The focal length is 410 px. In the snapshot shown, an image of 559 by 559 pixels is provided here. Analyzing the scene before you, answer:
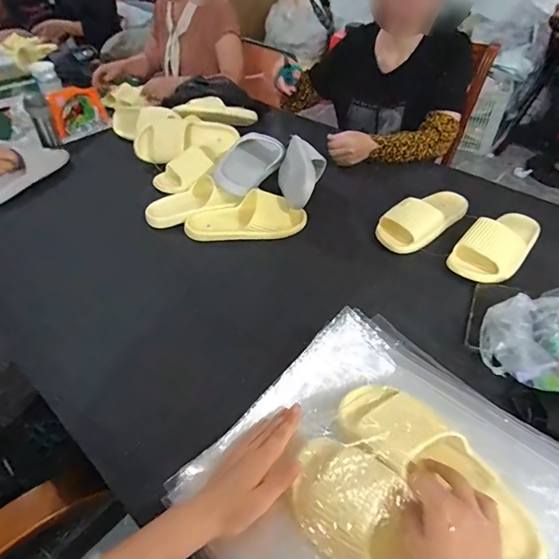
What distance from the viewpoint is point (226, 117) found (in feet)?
4.043

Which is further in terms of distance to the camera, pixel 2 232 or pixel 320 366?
pixel 2 232

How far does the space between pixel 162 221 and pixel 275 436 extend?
0.554 meters

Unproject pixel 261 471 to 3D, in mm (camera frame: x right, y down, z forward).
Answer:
(-19, 205, 435)

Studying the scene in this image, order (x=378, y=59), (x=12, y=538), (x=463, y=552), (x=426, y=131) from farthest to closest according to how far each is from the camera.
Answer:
(x=378, y=59) → (x=426, y=131) → (x=12, y=538) → (x=463, y=552)

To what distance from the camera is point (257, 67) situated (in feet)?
7.191

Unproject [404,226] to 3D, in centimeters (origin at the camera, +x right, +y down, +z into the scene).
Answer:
(25.0, -10.7, 81.3)

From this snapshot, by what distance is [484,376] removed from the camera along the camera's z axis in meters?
0.598

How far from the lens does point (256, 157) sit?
0.954 meters

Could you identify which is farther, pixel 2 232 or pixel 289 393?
pixel 2 232

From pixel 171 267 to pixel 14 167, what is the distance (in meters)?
0.517

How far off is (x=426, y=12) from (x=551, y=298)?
3.005 feet

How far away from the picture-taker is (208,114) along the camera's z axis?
46.65 inches

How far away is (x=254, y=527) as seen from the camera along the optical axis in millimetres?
417

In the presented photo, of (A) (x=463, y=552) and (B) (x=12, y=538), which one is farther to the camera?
(B) (x=12, y=538)

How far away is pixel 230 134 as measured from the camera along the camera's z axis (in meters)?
1.137

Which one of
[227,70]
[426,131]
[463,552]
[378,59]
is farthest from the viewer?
[227,70]

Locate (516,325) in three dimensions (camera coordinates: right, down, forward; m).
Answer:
(0.329, 0.064, 0.566)

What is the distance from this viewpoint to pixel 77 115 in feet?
4.076

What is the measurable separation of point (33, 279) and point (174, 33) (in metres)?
1.430

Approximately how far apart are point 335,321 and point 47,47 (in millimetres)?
2568

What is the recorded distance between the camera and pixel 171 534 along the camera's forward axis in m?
0.396

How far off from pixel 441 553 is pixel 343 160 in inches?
33.91
